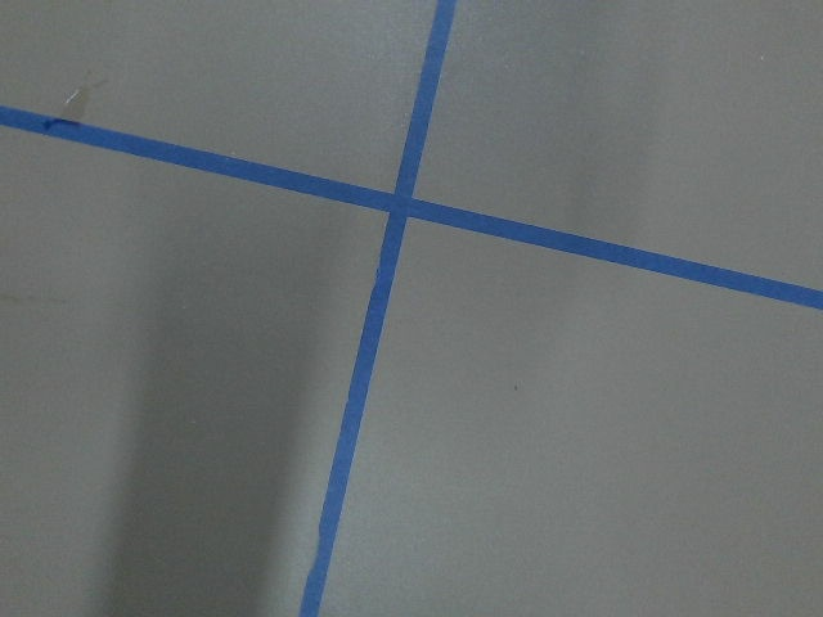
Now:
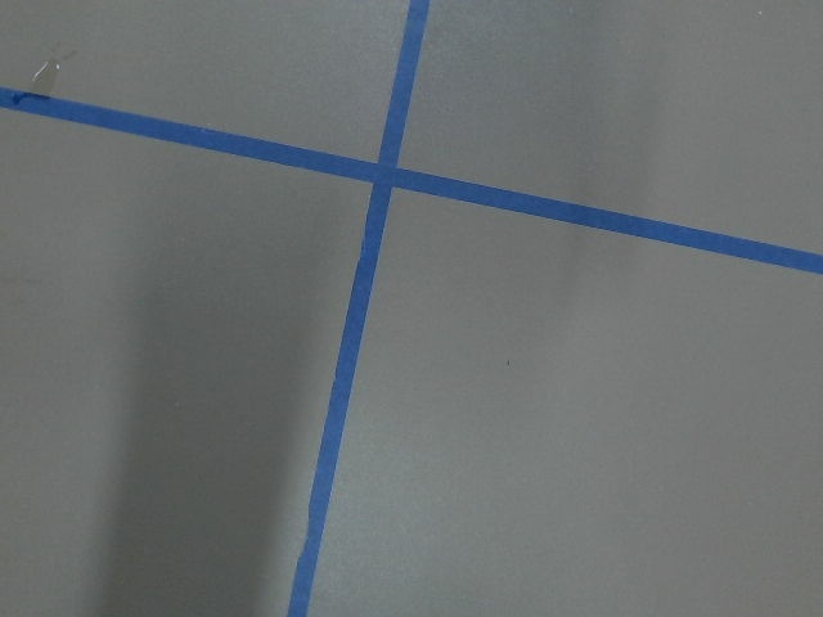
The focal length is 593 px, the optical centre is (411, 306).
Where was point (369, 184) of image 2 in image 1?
[386, 213]
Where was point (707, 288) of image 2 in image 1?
[703, 319]
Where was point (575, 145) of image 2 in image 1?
[581, 181]
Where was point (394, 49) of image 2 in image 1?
[411, 86]
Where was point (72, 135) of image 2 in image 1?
[101, 160]
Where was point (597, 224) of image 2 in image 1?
[600, 256]
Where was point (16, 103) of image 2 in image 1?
[46, 128]
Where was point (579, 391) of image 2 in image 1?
[581, 414]
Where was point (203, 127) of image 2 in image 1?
[228, 156]
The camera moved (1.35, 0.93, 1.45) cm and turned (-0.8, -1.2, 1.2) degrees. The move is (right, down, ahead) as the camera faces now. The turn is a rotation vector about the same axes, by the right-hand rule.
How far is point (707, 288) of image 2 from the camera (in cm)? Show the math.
Same point in image 1: (703, 319)
Lens distortion: small
With the camera's turn undone = (703, 319) rotated by (0.8, 1.2, -1.2) degrees = (719, 305)
Shift in y = 305 - 288 = 17 px
Pixels from centre = 305 - 306 = -1 px
Depth = (focal length · move down - pixels from centre · move ahead) / shift = (593 · 0.93 - (-1) · 1.45) / 17 = (551.49 - (-1.45)) / 17 = 552.94 / 17 = 32.5 cm
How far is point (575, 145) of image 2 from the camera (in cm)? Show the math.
Same point in image 1: (581, 181)
Lens distortion: small
With the camera's turn undone = (581, 181) rotated by (0.8, 1.2, -1.2) degrees = (592, 168)
Shift in y = 168 - 145 = 23 px
Pixels from centre = 168 - 306 = -138 px
Depth = (focal length · move down - pixels from centre · move ahead) / shift = (593 · 0.93 - (-138) · 1.45) / 23 = (551.49 - (-200.1)) / 23 = 751.59 / 23 = 32.7 cm
